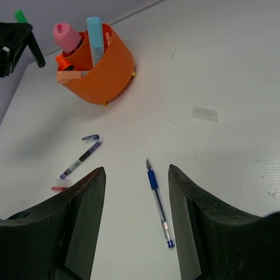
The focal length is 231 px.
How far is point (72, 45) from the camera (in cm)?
41.4
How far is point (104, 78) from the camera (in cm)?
42.8
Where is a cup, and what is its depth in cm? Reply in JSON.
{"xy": [105, 70], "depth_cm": 41.9}
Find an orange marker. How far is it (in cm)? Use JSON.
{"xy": [63, 60], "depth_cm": 43.8}
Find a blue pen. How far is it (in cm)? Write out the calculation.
Position in the image: (158, 204)
Edges: (147, 159), (171, 247)
Apparent size = √((171 - 147)² + (247 - 159)²) = 91 px
True size ≈ 13.6 cm
Depth = focal length · true size / apparent size = 231 · 13.6 / 91 = 34.5 cm
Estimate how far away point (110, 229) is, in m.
0.359
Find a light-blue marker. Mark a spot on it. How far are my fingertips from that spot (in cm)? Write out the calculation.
Where the fingertips would meet: at (136, 171), depth ≈ 14.9 cm
Light-blue marker: at (95, 35), depth ≈ 38.1 cm
Forward = object depth - fingertip depth = 38.1 - 14.9 = 23.2 cm
Right of the fingertips ≈ -7.7 cm
Down from the fingertips ≈ -19.6 cm
Distance = √(forward² + right² + down²) = √(23.2² + (-7.7)² + (-19.6)²) = 31.3 cm
